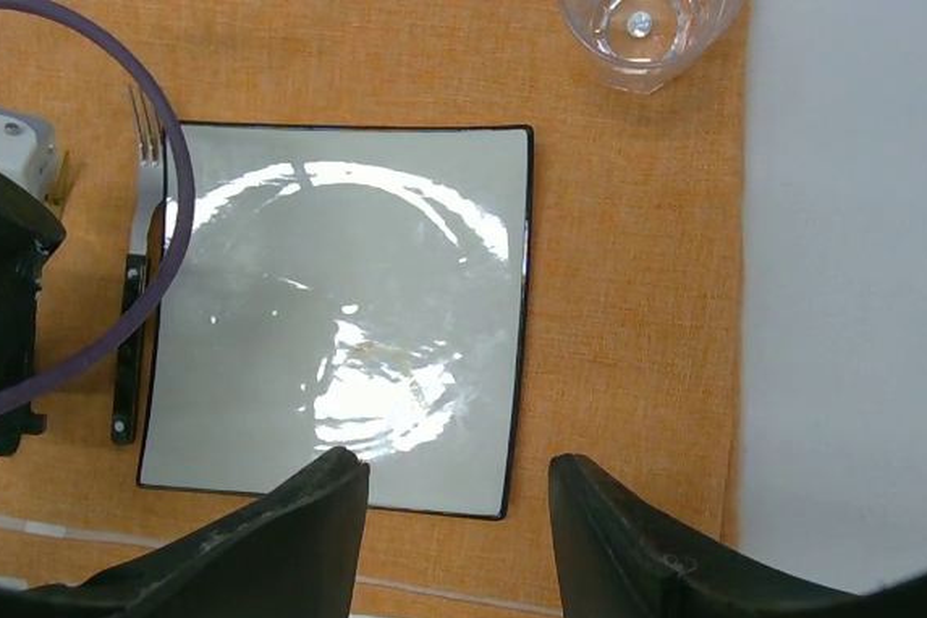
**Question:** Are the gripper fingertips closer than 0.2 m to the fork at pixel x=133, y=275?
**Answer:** No

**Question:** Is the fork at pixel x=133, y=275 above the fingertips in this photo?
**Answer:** Yes

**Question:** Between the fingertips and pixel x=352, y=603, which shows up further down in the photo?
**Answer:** Pixel x=352, y=603

